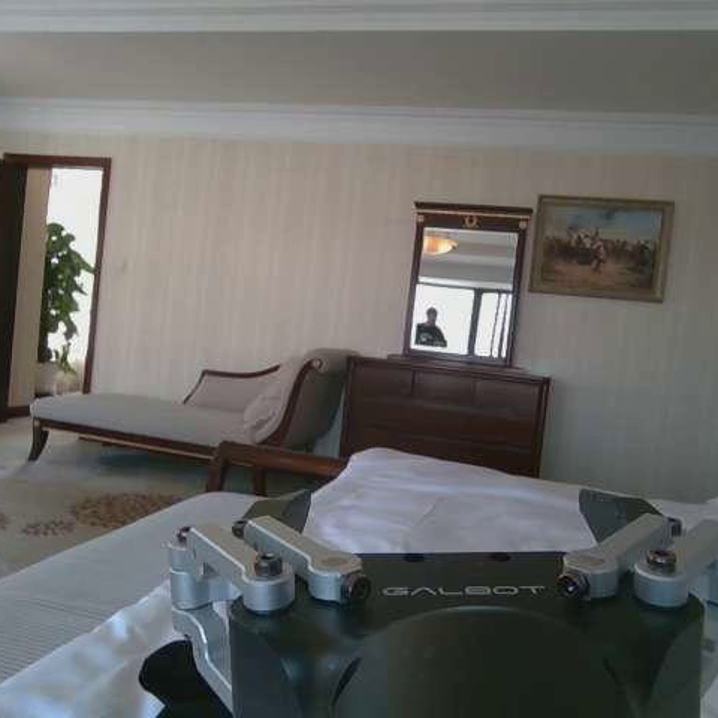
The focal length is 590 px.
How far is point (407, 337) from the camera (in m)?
3.768
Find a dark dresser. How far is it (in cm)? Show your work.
Position in the image: (443, 410)
Opposite edges: (344, 404), (543, 424)
Size in pixels = sqrt((543 - 344)**2 + (424 - 404)**2) = 200 px
Real size ~ 113.1 cm
Depth = focal length * real size / size in pixels = 590 * 113.1 / 200 = 333.6 cm
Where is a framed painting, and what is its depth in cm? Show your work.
Position in the image: (599, 247)
Opposite edges: (535, 241), (666, 252)
Size in pixels = sqrt((666 - 535)**2 + (252 - 241)**2) = 131 px
Real size ~ 77.2 cm
Depth = focal length * real size / size in pixels = 590 * 77.2 / 131 = 347.7 cm
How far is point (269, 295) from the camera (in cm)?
400.2
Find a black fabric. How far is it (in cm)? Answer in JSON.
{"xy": [169, 676], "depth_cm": 48.3}
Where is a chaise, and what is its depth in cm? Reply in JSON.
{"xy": [283, 404], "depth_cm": 323.4}
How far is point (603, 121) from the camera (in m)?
3.544
